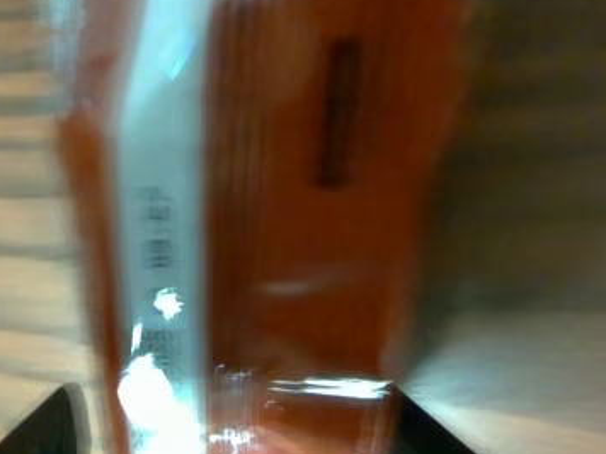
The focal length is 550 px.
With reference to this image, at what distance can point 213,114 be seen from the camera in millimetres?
63

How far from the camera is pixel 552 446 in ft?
0.335

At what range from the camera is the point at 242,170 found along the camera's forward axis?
0.213ft

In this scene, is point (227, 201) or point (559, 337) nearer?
point (227, 201)

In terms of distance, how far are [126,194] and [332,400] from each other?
3.8cm

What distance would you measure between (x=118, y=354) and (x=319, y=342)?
1.05 inches

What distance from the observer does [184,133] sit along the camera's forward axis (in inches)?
2.47

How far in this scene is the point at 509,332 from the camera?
3.59 inches

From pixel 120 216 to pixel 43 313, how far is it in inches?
1.71

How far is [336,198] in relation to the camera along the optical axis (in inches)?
2.73

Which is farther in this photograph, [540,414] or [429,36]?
[540,414]

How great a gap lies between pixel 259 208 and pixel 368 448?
37 millimetres

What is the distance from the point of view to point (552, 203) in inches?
3.16

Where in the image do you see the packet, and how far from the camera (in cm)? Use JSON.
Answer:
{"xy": [298, 175], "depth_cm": 6.7}

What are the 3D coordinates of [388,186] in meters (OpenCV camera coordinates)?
(0.010, -0.005, 0.073)

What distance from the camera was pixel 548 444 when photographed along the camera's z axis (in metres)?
0.102

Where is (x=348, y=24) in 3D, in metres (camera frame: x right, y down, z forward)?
(0.005, -0.023, 0.063)
